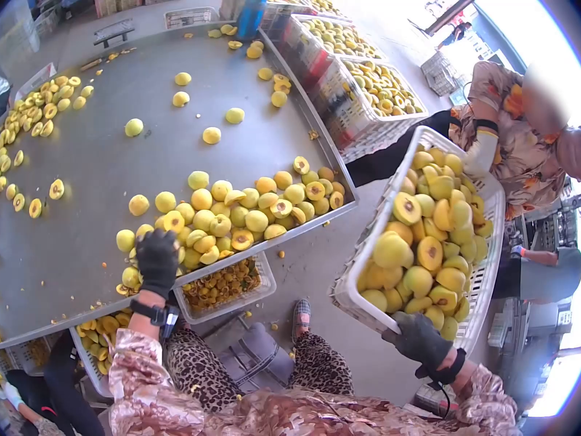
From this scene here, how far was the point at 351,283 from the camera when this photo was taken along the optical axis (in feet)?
1.187

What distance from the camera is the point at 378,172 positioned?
1.008m

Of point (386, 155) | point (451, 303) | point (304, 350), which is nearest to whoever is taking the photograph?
point (451, 303)

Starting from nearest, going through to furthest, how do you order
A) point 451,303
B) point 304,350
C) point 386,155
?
point 451,303
point 304,350
point 386,155

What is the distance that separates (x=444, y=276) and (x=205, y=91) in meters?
0.972

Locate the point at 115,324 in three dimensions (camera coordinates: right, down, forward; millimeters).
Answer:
(-622, 386, 552)

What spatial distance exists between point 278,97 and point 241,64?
311 millimetres

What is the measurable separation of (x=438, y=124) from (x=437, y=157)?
1.077 ft

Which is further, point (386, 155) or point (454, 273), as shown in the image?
point (386, 155)

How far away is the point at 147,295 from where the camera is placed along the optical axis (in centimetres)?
32.5

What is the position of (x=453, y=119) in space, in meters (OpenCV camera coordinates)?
(0.665, -0.392, 0.656)

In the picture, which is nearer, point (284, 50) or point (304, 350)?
point (304, 350)

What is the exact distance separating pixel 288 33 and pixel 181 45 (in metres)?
0.554

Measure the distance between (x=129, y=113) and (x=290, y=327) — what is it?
4.038ft

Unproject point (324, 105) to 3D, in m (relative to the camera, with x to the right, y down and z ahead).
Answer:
(0.170, -0.539, 0.966)

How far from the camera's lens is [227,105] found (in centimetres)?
76.5

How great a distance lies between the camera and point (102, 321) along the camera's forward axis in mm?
530

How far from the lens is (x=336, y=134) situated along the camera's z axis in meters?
0.997

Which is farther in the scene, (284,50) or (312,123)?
(284,50)

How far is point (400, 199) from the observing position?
417 mm

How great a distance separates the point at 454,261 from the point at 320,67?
3.146ft

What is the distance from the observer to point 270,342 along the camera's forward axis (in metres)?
0.747

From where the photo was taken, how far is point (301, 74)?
0.995 metres
